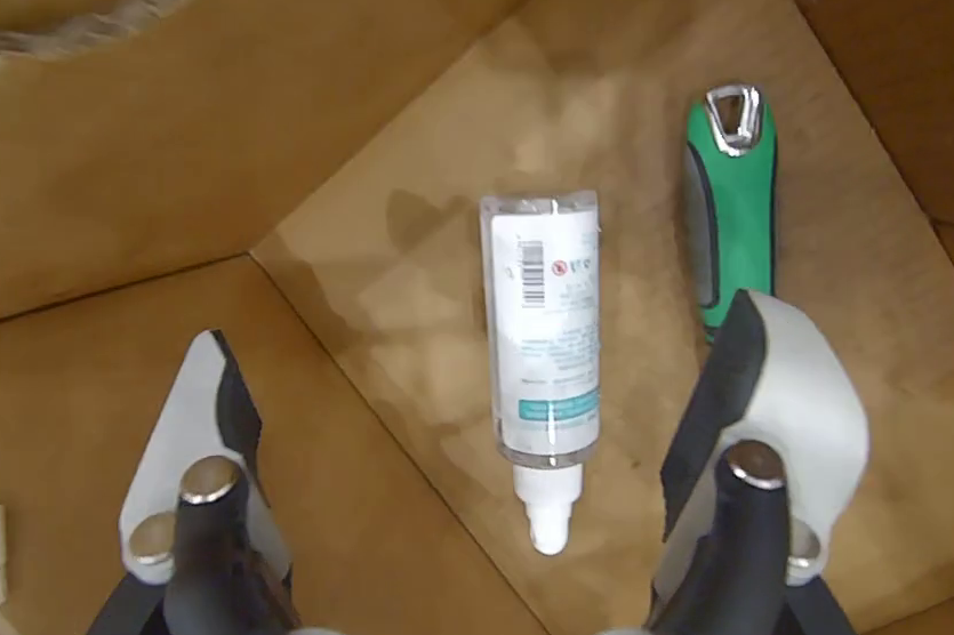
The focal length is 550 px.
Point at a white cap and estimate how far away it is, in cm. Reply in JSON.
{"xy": [545, 489], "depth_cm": 20.7}
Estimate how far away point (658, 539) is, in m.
0.25
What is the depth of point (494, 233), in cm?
18.5
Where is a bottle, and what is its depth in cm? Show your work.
Location: (540, 247)
Opposite edges: (492, 373), (598, 372)
Size in pixels = sqrt((598 - 492)**2 + (373 - 372)**2) = 106 px
Actual size ~ 3.8 cm
Distance from the camera = focal length * actual size / size in pixels = 550 * 3.8 / 106 = 19.7 cm
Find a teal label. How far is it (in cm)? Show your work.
Location: (530, 410)
Opposite edges: (518, 414), (597, 402)
Size in pixels = sqrt((597 - 518)**2 + (414 - 402)**2) = 80 px
Actual size ~ 2.9 cm
Distance from the camera = focal length * actual size / size in pixels = 550 * 2.9 / 80 = 19.9 cm
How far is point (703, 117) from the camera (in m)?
0.18
